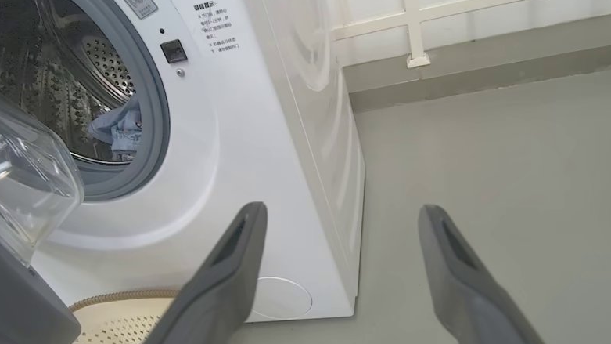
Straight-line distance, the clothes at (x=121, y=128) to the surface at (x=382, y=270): 0.467 meters.
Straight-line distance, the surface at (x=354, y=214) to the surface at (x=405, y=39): 0.642 meters.
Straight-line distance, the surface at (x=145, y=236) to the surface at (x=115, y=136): 0.148 meters.
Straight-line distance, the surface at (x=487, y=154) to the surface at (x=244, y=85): 0.611 meters.
